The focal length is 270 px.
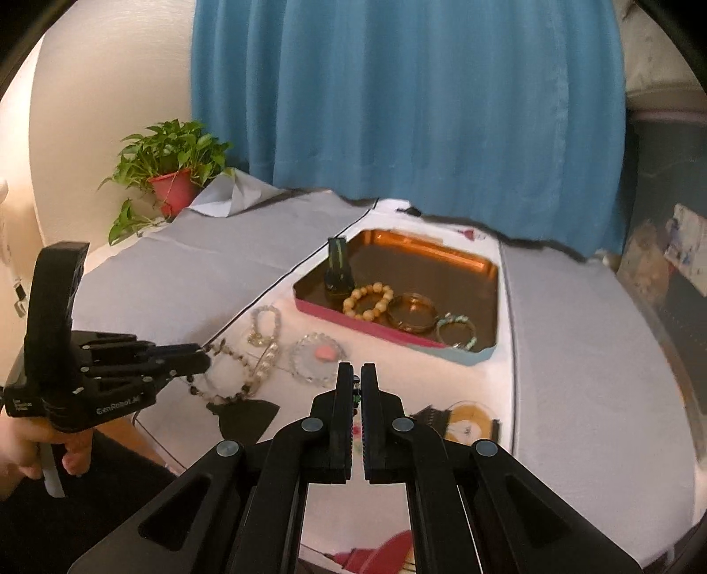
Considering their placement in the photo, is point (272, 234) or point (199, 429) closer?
point (199, 429)

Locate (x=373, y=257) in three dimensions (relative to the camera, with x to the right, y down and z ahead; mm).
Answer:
(33, -70, 457)

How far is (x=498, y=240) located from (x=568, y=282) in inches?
7.75

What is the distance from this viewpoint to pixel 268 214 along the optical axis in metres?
0.638

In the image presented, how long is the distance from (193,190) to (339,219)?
44.0 cm

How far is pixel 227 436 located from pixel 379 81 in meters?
0.719

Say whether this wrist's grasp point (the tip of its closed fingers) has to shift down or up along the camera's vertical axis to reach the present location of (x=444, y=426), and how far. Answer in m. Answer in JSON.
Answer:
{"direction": "down", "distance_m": 0.071}

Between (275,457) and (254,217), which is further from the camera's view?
(254,217)

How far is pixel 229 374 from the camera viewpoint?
0.241m

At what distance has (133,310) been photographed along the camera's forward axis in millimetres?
313

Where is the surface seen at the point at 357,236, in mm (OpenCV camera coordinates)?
(6, -112, 480)

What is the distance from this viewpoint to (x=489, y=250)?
50.1 cm

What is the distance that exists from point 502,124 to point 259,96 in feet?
2.076

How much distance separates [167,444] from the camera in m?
0.167

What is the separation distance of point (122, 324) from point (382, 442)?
15.92 inches

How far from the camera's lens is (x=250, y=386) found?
0.761ft

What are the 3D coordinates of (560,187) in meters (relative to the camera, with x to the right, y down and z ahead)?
(0.436, -0.235, 0.418)

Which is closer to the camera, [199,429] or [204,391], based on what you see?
[199,429]

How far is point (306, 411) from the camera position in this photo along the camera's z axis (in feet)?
0.704

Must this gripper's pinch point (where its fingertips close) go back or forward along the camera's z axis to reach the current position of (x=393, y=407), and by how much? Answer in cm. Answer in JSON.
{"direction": "back", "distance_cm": 3.9}

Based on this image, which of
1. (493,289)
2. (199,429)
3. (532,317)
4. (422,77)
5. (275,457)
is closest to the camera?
(275,457)

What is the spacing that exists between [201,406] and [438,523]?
0.234 meters

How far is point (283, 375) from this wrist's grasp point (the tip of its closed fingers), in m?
0.140

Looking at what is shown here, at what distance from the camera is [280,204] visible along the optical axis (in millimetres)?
717

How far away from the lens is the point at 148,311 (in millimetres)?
313

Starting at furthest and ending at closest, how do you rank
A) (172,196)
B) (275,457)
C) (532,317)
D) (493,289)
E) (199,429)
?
(172,196) → (493,289) → (532,317) → (199,429) → (275,457)

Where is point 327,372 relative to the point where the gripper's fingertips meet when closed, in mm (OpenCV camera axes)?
(-27, 34, 122)
